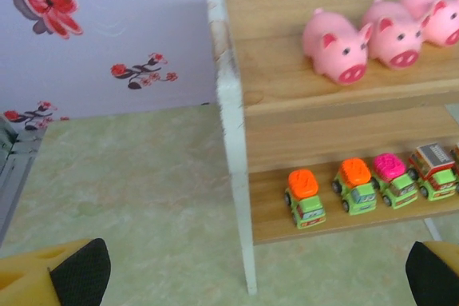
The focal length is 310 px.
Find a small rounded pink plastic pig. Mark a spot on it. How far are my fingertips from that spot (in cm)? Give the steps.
Where the fingertips would meet: pixel (259, 236), depth ≈ 9.5 cm
Small rounded pink plastic pig: pixel (334, 44), depth ≈ 17.0 cm
Ahead = object depth − fingertip depth = 17.0 − 9.5 = 7.5 cm
Right of the fingertips ≈ 4.2 cm
Down from the fingertips ≈ -8.1 cm
Straight-line distance = √(ahead² + right² + down²) = √(7.5² + 4.2² + (-8.1)²) = 11.8 cm
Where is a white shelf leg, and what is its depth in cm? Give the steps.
Location: (229, 93)
Edges: (222, 121), (244, 118)
Apparent size = √((244 − 222)² + (121 − 118)²) = 22 px
True size ≈ 1.1 cm
Distance from the camera = focal length × true size / apparent size = 310 × 1.1 / 22 = 15.5 cm
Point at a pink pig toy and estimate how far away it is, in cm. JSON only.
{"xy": [444, 30], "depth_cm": 19.6}
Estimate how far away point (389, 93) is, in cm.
18.1
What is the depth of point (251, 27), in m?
0.226
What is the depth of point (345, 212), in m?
0.319
